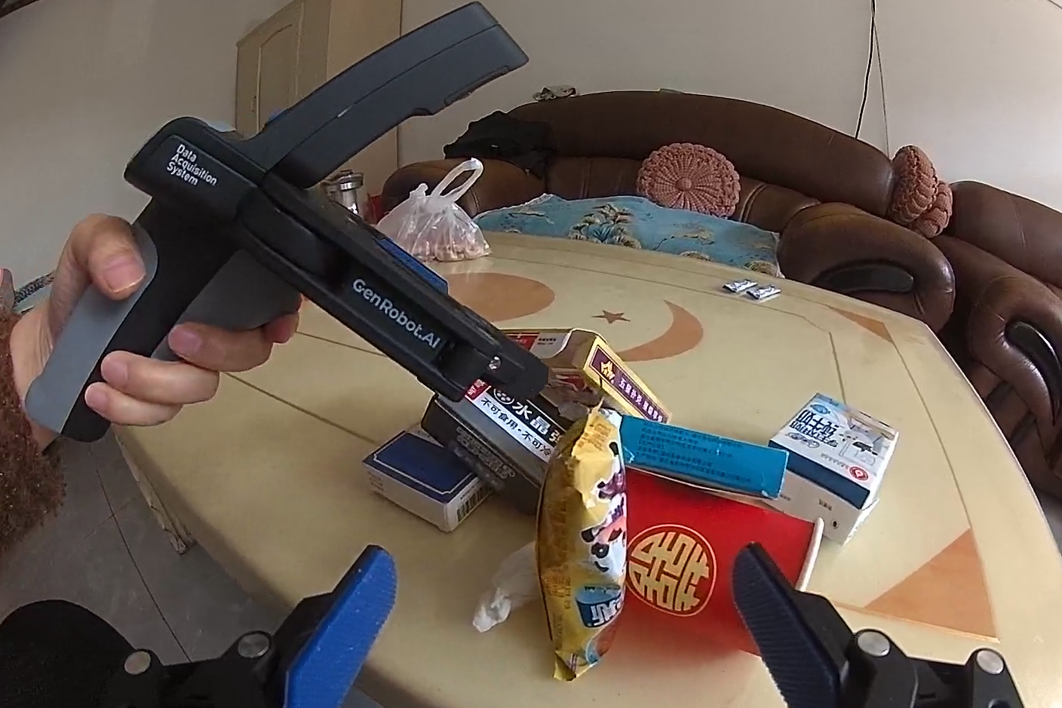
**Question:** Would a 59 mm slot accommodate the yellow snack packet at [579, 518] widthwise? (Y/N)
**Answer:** Y

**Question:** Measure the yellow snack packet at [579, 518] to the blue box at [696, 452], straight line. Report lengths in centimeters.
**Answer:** Around 5 cm, point to point.

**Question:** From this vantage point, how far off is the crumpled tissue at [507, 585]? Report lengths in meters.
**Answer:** 0.17 m.

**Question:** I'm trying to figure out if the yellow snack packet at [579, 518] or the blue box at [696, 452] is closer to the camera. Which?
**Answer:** Pretty sure it's the yellow snack packet.

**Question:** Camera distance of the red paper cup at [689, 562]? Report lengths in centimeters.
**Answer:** Estimated at 14 cm.

